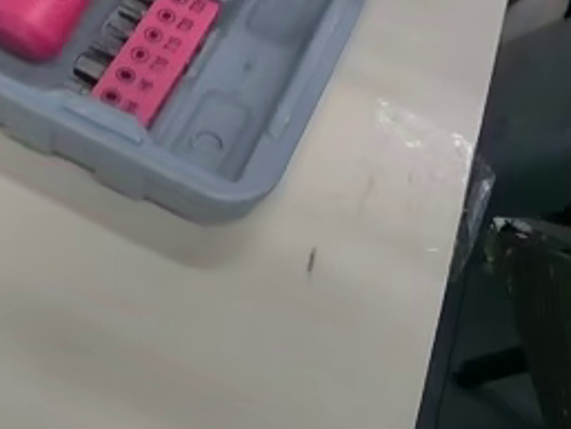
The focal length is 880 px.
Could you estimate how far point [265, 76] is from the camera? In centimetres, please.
23.3 centimetres, roughly.
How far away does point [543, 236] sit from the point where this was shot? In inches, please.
Roughly 3.9 inches from the viewpoint.
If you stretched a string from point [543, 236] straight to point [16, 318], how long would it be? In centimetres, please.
Best guess: 12.8 centimetres.
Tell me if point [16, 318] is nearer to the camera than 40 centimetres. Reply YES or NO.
YES
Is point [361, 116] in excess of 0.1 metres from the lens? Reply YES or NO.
YES
